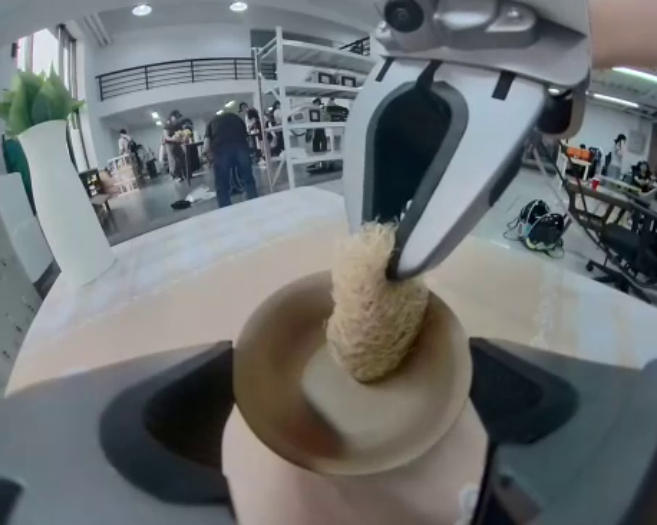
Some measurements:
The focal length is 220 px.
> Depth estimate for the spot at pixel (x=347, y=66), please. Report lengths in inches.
86.2
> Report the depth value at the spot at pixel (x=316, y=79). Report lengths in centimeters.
186.3
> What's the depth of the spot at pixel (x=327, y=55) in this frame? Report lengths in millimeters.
1771
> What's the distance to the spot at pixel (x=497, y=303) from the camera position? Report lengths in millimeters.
168
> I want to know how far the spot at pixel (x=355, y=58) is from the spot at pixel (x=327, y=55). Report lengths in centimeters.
33.6
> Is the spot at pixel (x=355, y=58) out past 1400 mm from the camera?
yes
